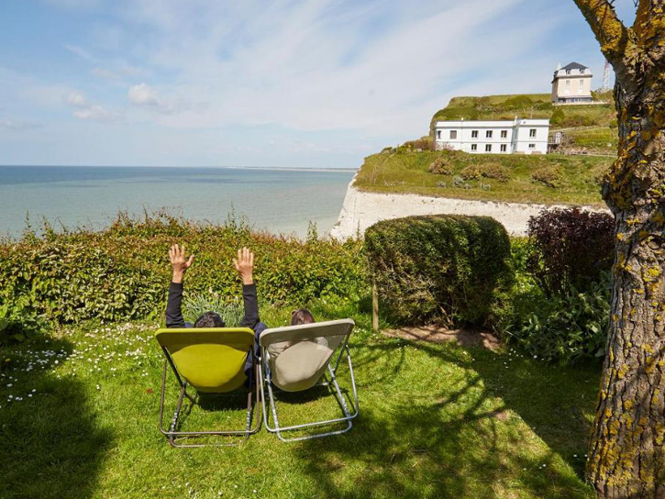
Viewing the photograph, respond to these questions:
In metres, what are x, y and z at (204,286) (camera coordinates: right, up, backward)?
(-2.24, -0.64, -6.86)

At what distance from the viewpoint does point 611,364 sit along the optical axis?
289 centimetres

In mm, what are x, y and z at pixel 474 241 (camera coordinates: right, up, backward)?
(1968, 121, -5849)

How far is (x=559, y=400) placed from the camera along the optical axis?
4.47 m

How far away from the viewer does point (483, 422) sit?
13.2 ft

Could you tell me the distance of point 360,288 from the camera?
7.78 m

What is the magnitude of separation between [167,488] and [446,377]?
3.23m

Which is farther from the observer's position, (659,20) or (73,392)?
(73,392)

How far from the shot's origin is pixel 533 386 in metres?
4.75

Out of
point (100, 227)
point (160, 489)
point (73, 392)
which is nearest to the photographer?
point (160, 489)

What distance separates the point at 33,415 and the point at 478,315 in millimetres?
5532

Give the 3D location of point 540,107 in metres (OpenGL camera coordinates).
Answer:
(36.76, 25.39, -74.32)

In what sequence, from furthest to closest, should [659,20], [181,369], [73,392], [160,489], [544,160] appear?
1. [544,160]
2. [73,392]
3. [181,369]
4. [160,489]
5. [659,20]

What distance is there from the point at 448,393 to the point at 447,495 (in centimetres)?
162

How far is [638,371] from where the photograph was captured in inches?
108

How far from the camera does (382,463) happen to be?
11.1ft

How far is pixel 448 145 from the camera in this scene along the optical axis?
198 ft

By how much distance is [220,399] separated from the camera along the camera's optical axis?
172 inches

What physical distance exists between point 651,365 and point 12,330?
693 centimetres

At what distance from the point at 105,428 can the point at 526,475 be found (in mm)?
3572

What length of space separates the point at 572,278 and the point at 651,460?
391cm

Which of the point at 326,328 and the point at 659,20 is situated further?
the point at 326,328
